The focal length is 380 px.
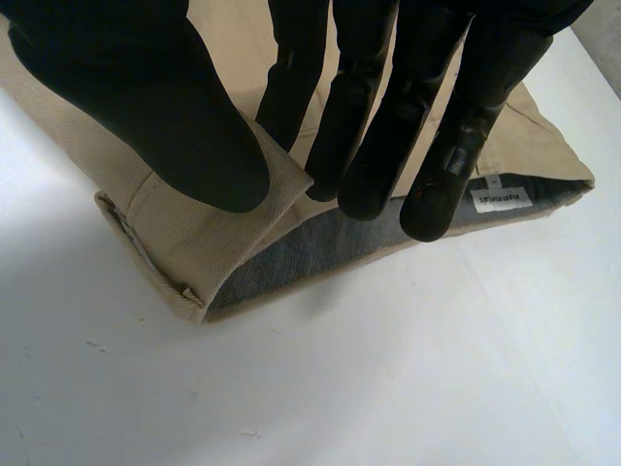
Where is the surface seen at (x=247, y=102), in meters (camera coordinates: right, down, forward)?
(-0.033, -0.070, 0.210)

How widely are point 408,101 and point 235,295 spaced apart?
0.319 feet

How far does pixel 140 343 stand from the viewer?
13.2 centimetres

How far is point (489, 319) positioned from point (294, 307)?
0.426 feet

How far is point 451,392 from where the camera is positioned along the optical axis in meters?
0.191

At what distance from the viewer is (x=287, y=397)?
0.149 m

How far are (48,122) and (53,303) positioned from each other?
0.067 m

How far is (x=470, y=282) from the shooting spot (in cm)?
22.9

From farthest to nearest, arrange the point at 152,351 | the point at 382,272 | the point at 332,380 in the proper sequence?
the point at 382,272, the point at 332,380, the point at 152,351

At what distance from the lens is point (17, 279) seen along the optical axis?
0.123m

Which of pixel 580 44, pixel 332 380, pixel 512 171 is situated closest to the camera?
pixel 332 380

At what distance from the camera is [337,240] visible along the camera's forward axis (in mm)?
192

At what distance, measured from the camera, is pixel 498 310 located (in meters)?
0.233

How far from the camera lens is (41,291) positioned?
4.90 inches

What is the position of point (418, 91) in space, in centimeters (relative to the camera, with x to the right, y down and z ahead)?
(3.6, -4.4, 12.3)

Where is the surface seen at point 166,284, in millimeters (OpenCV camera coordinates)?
(-50, 19, 135)

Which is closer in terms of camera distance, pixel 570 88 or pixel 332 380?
pixel 332 380

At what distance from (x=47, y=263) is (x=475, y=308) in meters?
0.212

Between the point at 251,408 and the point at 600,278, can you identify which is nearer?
the point at 251,408

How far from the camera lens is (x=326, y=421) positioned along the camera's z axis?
153 mm

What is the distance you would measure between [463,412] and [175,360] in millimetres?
144

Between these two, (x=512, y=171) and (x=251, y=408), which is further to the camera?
(x=512, y=171)

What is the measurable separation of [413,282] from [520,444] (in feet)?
0.337
